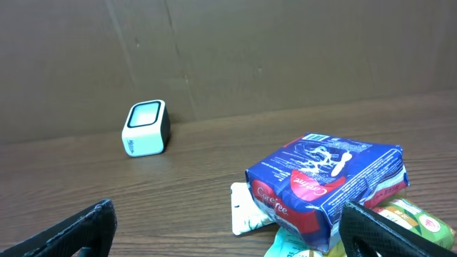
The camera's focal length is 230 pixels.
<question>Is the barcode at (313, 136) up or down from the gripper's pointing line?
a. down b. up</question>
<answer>a. down</answer>
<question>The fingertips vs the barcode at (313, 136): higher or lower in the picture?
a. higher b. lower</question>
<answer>b. lower</answer>
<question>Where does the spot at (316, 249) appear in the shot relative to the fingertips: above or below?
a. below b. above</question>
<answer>a. below</answer>
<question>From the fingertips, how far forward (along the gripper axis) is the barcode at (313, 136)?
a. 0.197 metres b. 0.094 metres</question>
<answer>a. 0.197 metres</answer>
